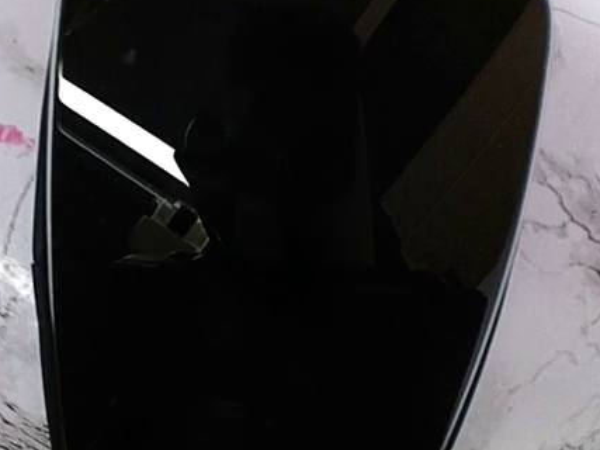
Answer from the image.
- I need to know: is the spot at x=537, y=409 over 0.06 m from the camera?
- yes
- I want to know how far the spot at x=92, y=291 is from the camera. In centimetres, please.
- 8.9 cm
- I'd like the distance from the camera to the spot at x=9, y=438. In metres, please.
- 0.093 m
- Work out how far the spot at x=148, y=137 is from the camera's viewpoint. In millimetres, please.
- 89 mm
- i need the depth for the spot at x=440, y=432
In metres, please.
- 0.108 m
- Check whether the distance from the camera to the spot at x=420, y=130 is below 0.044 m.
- no
